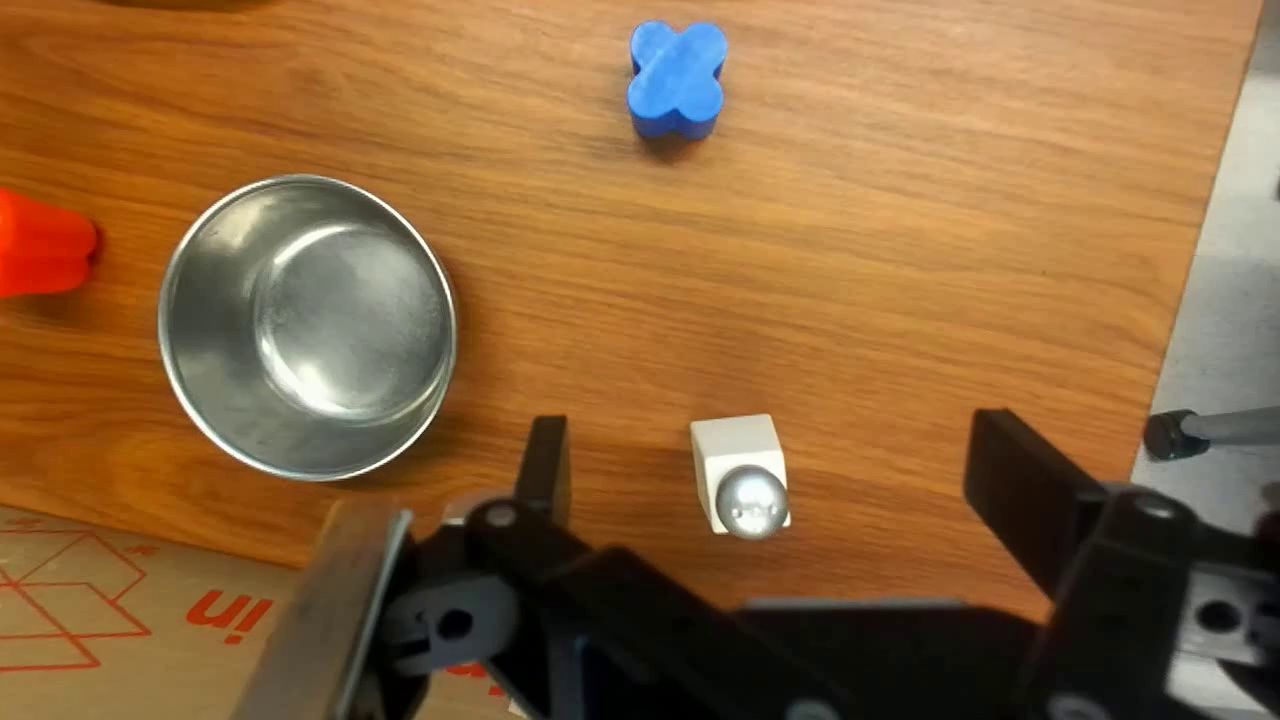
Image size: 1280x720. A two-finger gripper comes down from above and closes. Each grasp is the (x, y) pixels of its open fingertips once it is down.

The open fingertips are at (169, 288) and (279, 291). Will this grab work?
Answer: Yes

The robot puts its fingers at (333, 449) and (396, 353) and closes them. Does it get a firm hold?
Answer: No

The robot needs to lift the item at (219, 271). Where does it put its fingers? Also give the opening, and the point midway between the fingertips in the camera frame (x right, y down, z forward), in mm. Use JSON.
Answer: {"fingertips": [[273, 485], [336, 392]], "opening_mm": 52, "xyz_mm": [-147, 34, 320]}

